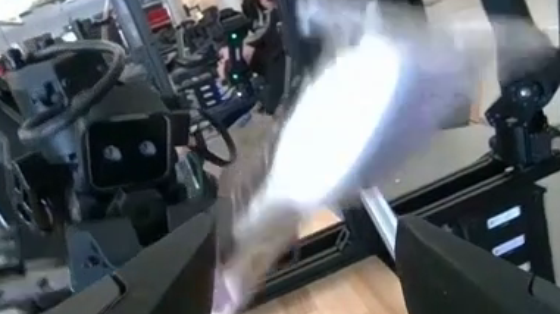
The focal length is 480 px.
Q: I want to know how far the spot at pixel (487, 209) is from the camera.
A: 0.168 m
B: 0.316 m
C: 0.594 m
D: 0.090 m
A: C
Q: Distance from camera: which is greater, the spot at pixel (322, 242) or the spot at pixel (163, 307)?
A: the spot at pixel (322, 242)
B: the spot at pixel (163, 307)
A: A
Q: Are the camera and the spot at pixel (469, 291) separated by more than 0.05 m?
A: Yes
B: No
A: A
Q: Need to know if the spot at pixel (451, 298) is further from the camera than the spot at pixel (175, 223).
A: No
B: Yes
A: A
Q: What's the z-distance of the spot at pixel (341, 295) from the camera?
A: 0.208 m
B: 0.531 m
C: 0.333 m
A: B
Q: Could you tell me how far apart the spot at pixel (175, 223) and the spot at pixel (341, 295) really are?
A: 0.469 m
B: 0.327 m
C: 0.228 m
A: B
